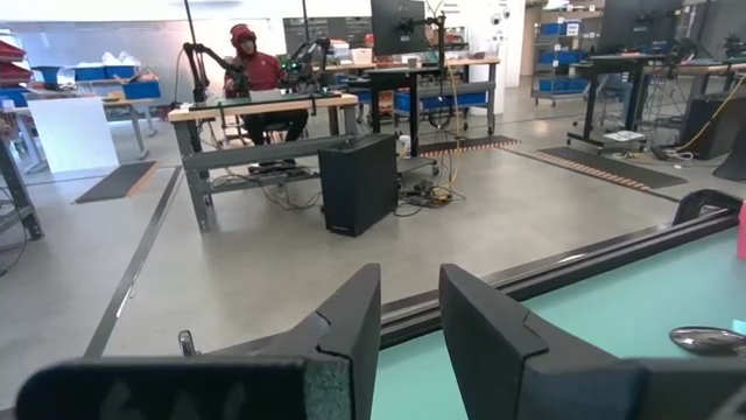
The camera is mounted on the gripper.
**Question:** In the camera on the hand, the dark spoon is how much up or down from the gripper center line, in mm?
**Answer:** 155 millimetres down.

**Question:** How should I move, left or right, to get my gripper in line with the dark spoon?
**Answer:** Right.

